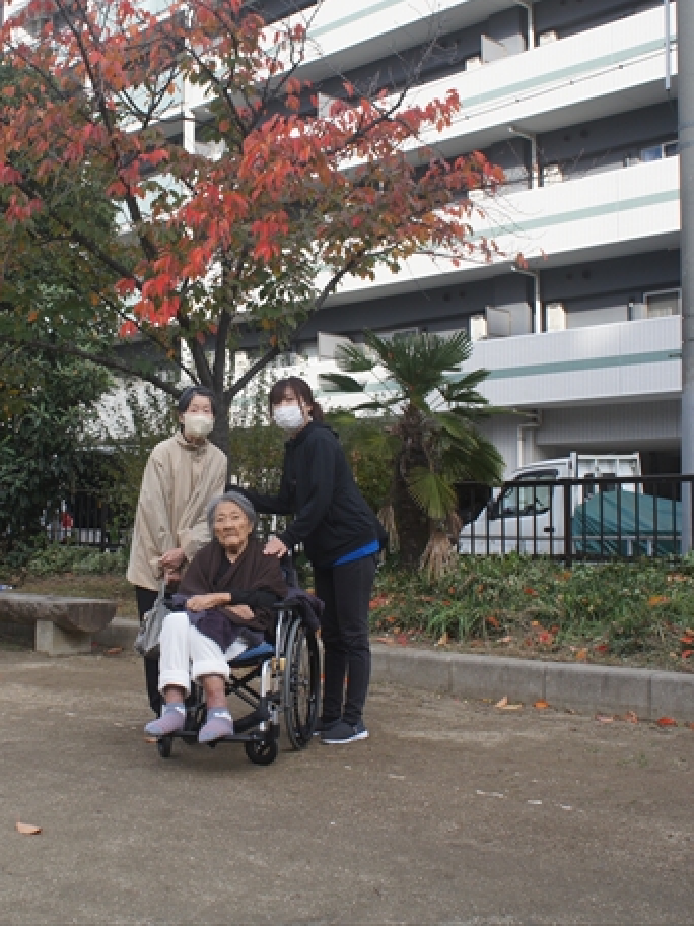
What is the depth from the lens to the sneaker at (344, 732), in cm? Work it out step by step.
Edges: (319, 736), (368, 729)
True span parallel to the image plane ≈ 21.4 cm
Span in the image = √((368 - 319)² + (736 - 729)²) = 49 px
Focal length ≈ 1180 px
Depth = focal length × true span / span in the image = 1180 × 21.4 / 49 = 515.3 cm
